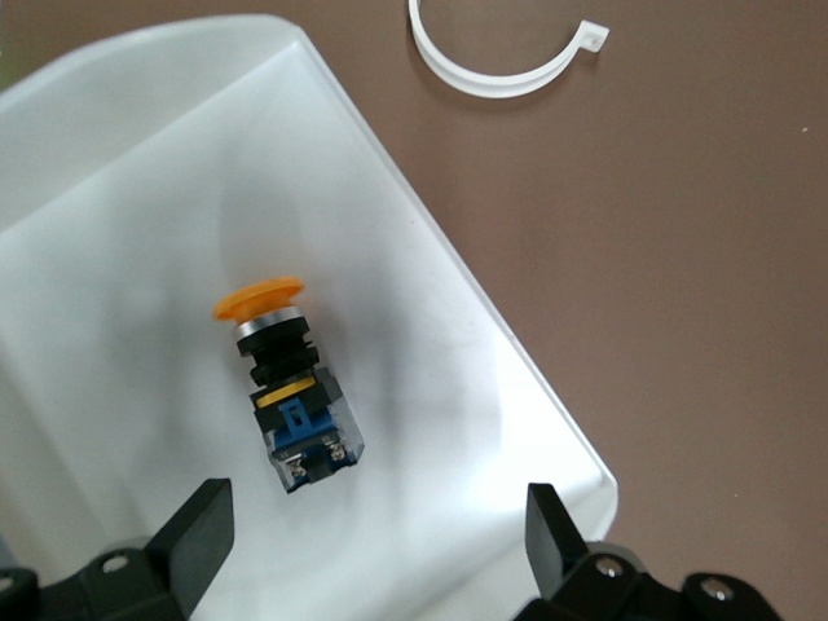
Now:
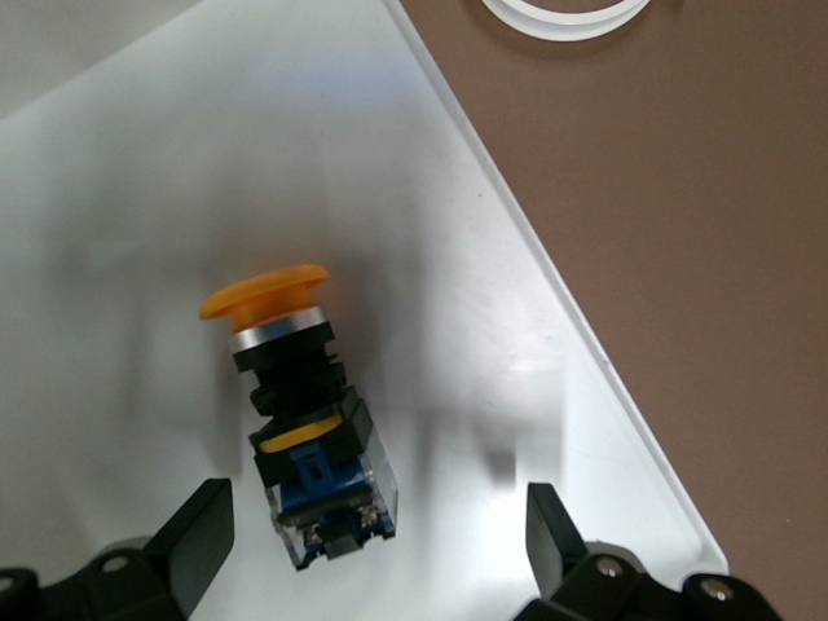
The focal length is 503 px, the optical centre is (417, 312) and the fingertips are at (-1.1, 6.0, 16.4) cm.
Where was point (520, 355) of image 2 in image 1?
[451, 337]
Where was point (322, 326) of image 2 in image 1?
[299, 319]
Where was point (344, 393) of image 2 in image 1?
[318, 367]
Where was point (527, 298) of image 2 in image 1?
[452, 295]
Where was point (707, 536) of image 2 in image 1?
[602, 467]
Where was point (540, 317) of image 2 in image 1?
[463, 308]
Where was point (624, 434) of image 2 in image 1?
[535, 391]
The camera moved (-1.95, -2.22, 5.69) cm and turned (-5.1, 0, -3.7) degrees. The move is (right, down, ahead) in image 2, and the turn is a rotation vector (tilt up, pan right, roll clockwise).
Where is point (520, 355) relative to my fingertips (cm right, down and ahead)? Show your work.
Same point in image 1: (451, 337)
Lens distortion: small
Without the rotation = (451, 337) rotated by (5.1, 0, 3.7) degrees = (451, 294)
Shift in x = 451 - 520 = -69 px
Pixels from centre = 451 - 417 = 34 px
Depth = (focal length · move right - pixels from centre · move ahead) / shift = (503 · (-1.95) - 34 · 5.69) / (-69) = (-980.85 - 193.46) / (-69) = -1174.31 / (-69) = 17.0 cm
Right of the camera = (x - centre x) · depth / focal length = (520 - 417) · 17.0 / 503 = 3.5 cm
Down from the camera = (y - centre y) · depth / focal length = (355 - 312) · 17.0 / 503 = 1.5 cm
From the fingertips = (right, down, depth) - fingertips = (3.5, 1.5, 17.0) - (-1.1, 6.0, 16.4) = (4.6, -4.5, 0.6) cm
If I closed now, would that point be between the fingertips? no
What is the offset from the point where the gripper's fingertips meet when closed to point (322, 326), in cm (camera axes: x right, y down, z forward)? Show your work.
Same point in image 1: (299, 319)
Lens distortion: small
Without the rotation = (299, 319) rotated by (5.1, 0, 3.7) degrees = (300, 267)
Shift in y = 267 - 326 = -59 px
Pixels from centre = 267 - 312 = -45 px
Depth = (focal length · move down - pixels from centre · move ahead) / shift = (503 · (-2.22) - (-45) · 5.69) / (-59) = (-1116.66 - (-256.05)) / (-59) = -860.61 / (-59) = 14.6 cm
Right of the camera = (x - centre x) · depth / focal length = (322 - 417) · 14.6 / 503 = -2.8 cm
Down from the camera = (y - centre y) · depth / focal length = (326 - 312) · 14.6 / 503 = 0.4 cm
From the fingertips = (right, down, depth) - fingertips = (-2.8, 0.4, 14.6) - (-1.1, 6.0, 16.4) = (-1.7, -5.6, -1.8) cm
If I closed now, would that point be between the fingertips? no
